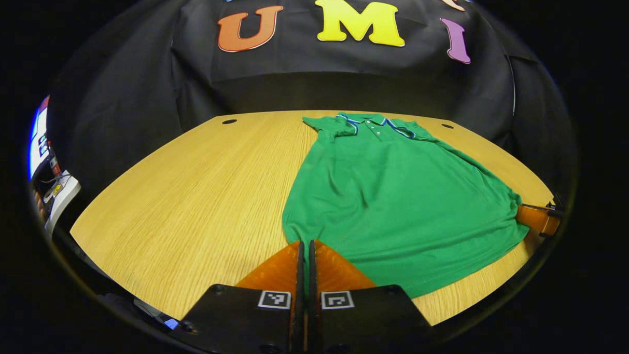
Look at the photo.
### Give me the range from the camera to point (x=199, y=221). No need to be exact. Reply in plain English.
About 154 mm from the camera.

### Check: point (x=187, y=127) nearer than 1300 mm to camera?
yes

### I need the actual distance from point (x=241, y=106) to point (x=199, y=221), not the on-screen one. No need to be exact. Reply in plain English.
Straight line: 601 mm.

